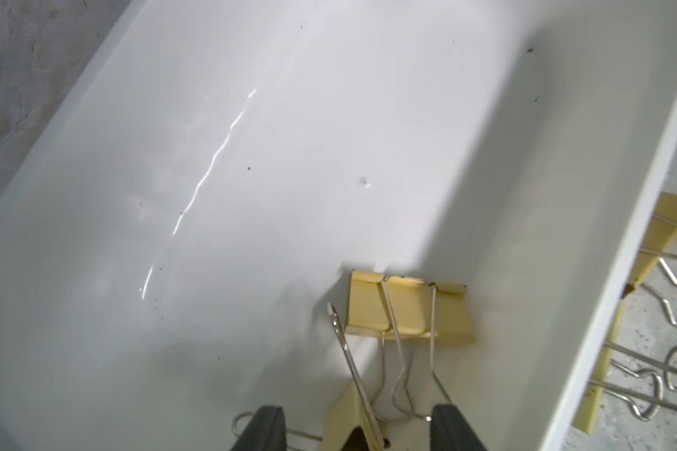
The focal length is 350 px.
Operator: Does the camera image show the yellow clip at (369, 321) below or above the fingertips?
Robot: above
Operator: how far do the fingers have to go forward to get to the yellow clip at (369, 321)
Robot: 1.8 inches
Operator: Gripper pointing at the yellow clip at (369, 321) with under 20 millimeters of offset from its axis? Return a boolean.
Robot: true
